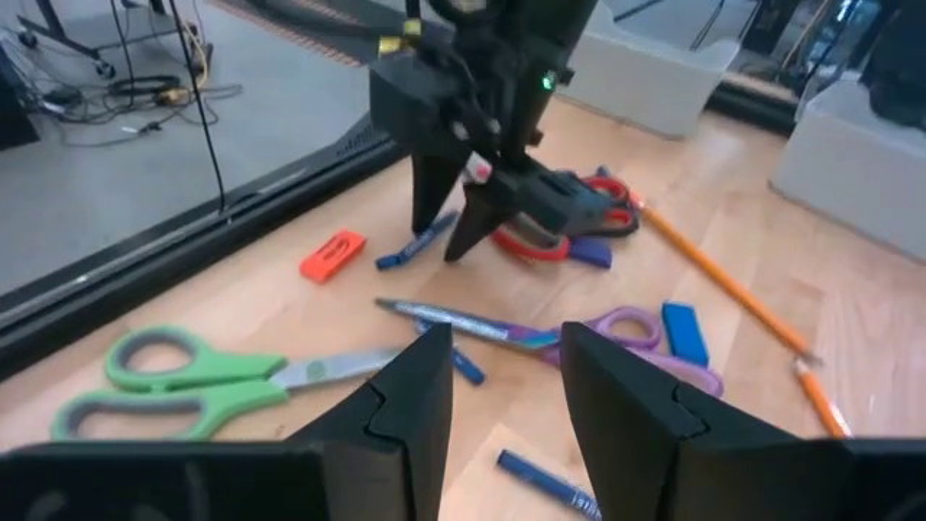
<question>Fingertips to the blue eraser: how far? In cm, please. A rough figure will do.</question>
<answer>24 cm</answer>
